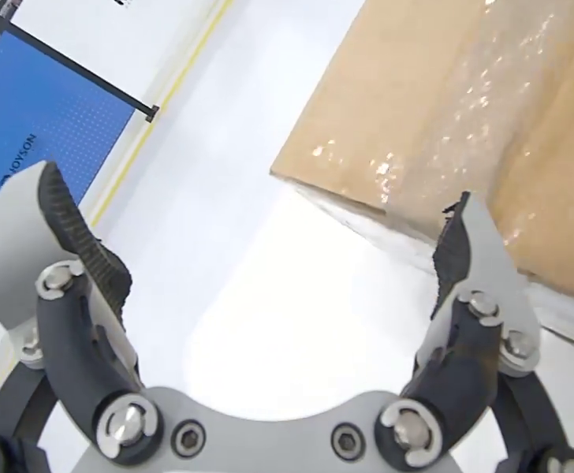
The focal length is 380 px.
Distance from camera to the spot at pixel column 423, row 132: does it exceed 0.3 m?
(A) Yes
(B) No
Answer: (B) No
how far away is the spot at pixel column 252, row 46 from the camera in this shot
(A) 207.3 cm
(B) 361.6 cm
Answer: (A) 207.3 cm
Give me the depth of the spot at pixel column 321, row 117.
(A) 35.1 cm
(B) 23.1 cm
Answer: (B) 23.1 cm
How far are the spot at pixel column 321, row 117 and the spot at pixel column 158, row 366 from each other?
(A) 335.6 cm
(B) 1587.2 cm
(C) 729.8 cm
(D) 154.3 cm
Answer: (D) 154.3 cm
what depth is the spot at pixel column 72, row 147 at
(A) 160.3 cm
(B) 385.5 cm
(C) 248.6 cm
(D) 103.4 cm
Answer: (C) 248.6 cm
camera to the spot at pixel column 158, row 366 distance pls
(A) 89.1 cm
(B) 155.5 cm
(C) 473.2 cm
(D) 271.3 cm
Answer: (B) 155.5 cm
